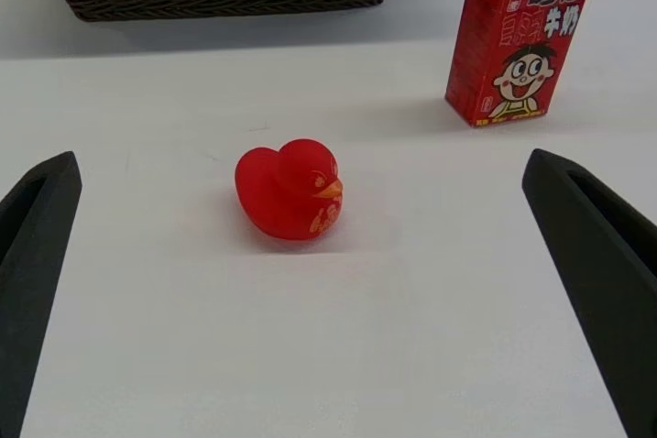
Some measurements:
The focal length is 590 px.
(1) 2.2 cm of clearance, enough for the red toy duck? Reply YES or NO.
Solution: NO
